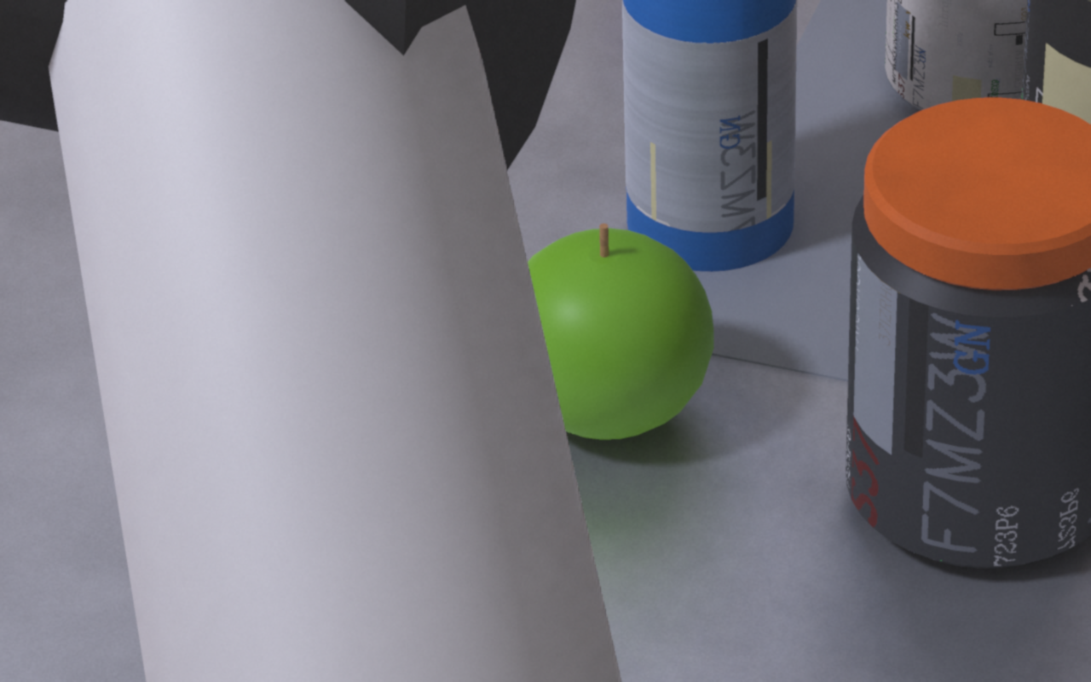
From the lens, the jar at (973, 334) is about 1.00 m away.
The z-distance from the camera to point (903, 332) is 1.02 m.
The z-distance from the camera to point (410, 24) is 0.58 m.
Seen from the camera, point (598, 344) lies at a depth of 1.07 m.
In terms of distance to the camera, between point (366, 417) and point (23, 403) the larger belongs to point (23, 403).
